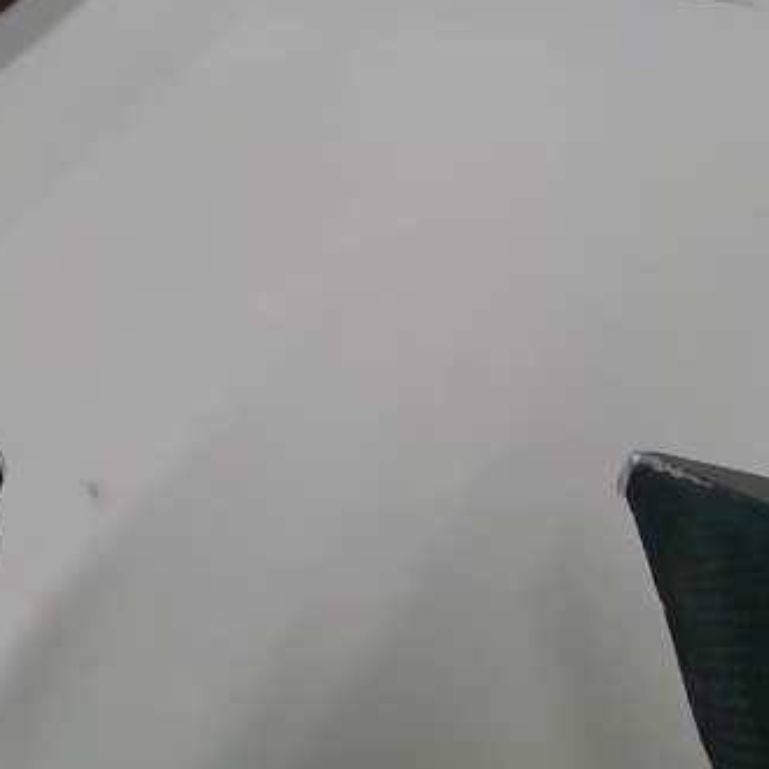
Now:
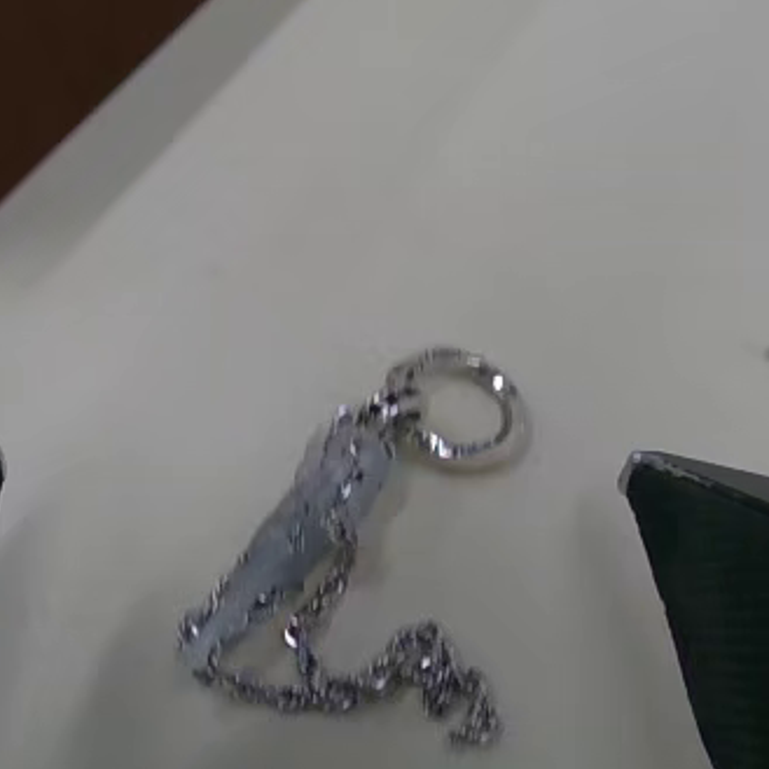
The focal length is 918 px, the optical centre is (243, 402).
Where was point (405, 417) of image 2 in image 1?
out of view
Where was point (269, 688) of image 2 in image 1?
out of view
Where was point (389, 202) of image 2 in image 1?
out of view
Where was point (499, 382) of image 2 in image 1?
out of view
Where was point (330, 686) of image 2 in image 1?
out of view
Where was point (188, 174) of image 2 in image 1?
out of view
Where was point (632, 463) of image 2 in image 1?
on the gripper
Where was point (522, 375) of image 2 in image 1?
out of view
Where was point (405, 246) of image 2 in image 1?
out of view
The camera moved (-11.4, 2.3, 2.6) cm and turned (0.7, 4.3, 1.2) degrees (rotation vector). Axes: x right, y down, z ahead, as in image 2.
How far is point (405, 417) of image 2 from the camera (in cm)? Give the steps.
Match in image 1: out of view, so can't triangulate
Depth ≈ 13.4 cm
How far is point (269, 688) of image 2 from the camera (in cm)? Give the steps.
Match in image 1: out of view, so can't triangulate
Depth ≈ 11.3 cm
